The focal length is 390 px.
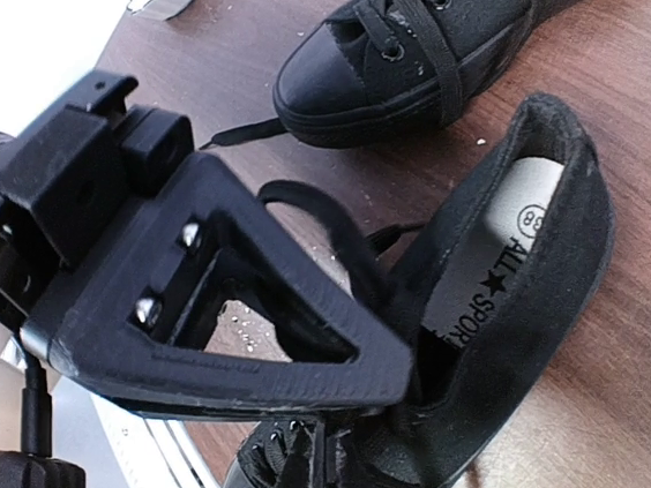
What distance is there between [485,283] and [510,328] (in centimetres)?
3.8

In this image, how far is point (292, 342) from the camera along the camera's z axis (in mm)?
107

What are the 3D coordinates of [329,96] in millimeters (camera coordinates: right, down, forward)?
(2, -67, 170)

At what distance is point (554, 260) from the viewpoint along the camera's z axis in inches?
3.89

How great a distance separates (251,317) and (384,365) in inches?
6.30

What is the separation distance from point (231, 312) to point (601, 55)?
259mm

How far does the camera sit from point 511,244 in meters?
0.137

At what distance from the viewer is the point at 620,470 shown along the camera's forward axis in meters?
0.112

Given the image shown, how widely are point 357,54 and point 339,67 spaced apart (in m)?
0.010

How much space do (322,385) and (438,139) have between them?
5.58 inches

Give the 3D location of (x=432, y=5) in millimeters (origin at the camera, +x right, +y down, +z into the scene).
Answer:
(47, -103, 143)

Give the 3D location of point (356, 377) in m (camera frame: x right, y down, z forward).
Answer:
(0.007, 0.031, 0.089)

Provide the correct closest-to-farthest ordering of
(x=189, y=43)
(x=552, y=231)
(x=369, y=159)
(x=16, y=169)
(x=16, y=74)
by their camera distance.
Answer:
(x=16, y=169), (x=552, y=231), (x=369, y=159), (x=189, y=43), (x=16, y=74)

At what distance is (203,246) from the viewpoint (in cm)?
9.6

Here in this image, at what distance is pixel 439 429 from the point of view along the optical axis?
0.126 meters

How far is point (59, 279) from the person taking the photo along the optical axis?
0.235 feet

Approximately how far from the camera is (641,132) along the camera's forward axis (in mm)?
126

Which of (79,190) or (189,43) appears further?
(189,43)

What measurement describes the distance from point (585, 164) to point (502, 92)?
0.094 metres

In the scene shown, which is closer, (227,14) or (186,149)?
(186,149)

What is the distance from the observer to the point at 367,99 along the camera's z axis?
16.4 cm

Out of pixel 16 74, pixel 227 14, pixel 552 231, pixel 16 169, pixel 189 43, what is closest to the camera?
pixel 16 169
